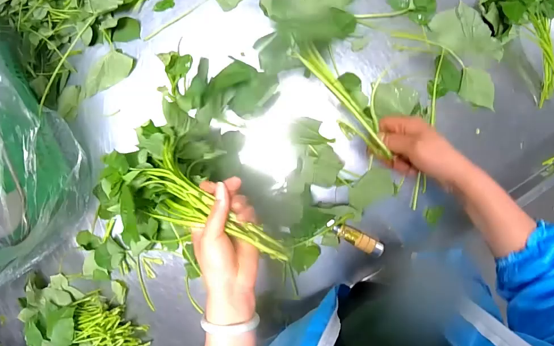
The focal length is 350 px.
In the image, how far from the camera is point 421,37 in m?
0.54

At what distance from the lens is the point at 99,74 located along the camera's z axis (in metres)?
0.56

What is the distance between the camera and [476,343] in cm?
19.9

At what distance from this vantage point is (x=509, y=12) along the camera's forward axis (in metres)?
0.43

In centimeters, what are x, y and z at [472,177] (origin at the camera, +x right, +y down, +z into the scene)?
(21.7, -0.2, 34.6)

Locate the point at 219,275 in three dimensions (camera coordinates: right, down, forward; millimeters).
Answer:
(-64, 112, 371)

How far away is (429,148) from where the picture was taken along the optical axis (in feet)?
1.20

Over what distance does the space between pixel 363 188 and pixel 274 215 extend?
15.4cm

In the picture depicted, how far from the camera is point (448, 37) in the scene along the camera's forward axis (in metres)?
0.53

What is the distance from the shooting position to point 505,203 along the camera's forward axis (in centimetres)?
33.2

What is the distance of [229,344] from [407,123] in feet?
1.09

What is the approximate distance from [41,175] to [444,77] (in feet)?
2.21

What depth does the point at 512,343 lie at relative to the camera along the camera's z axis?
0.18 metres

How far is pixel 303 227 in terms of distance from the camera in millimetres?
570

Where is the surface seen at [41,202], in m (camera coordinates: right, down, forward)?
(-0.338, 0.029, 0.419)
